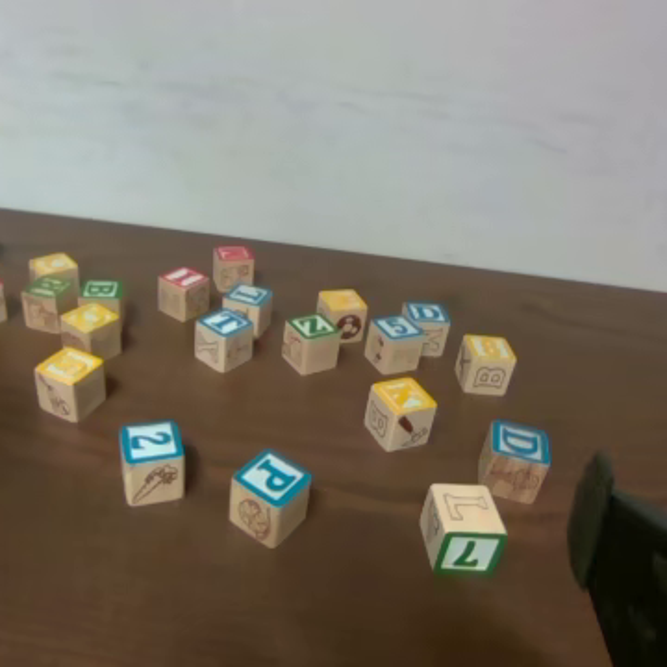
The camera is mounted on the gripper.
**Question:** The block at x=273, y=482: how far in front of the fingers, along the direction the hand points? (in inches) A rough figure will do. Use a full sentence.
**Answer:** The axial distance from the jaws to the block at x=273, y=482 is 6 inches.

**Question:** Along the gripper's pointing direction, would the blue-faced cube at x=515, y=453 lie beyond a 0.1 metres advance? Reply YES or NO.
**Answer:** YES

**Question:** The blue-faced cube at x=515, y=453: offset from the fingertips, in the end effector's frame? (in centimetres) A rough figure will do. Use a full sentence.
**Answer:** Measured from the fingertips in gripper coordinates, the blue-faced cube at x=515, y=453 lies 14 centimetres right, 12 centimetres down and 20 centimetres forward.

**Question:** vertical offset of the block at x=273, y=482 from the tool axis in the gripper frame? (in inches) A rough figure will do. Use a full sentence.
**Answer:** In the gripper's own frame, the vertical correction needed to align with the block at x=273, y=482 is 5 inches down.

